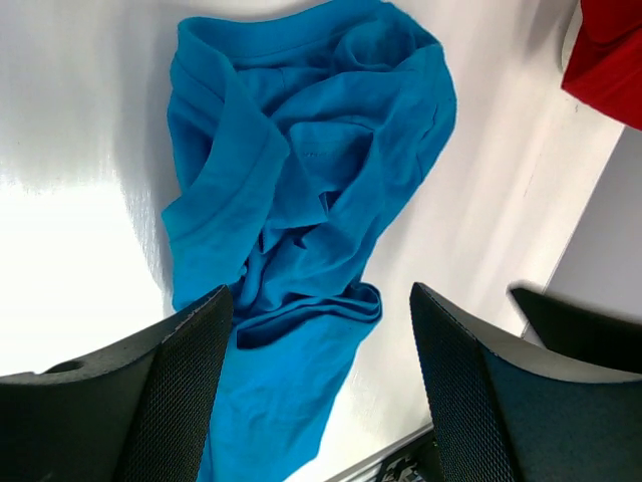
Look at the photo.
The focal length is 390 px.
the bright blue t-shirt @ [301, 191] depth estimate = 0.196 m
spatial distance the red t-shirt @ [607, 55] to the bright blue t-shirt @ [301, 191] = 0.266 m
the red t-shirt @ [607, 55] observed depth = 0.286 m
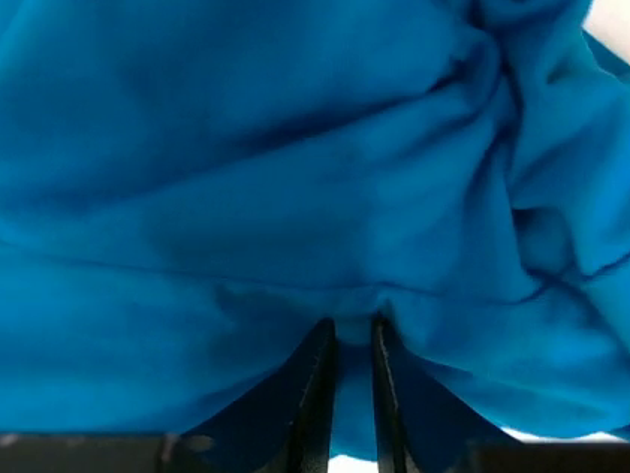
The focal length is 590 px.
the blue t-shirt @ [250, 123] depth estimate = 0.136 m
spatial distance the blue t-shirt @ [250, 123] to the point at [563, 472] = 0.114 m
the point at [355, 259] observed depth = 0.138 m
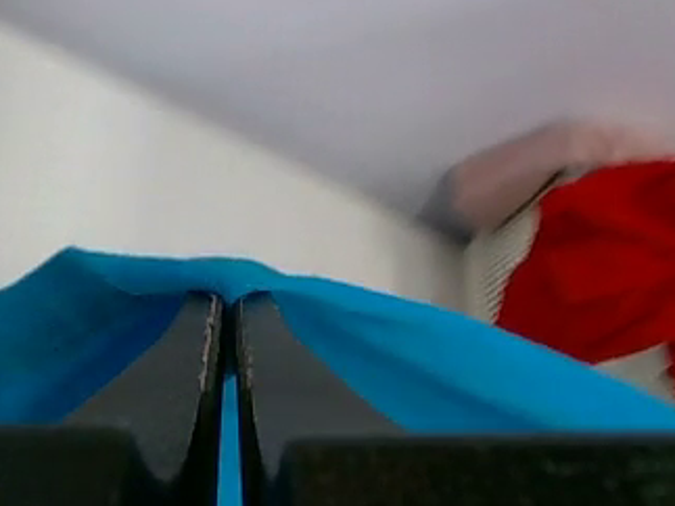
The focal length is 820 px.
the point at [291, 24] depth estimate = 0.775 m
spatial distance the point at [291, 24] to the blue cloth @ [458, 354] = 0.651 m
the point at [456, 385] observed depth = 0.176 m
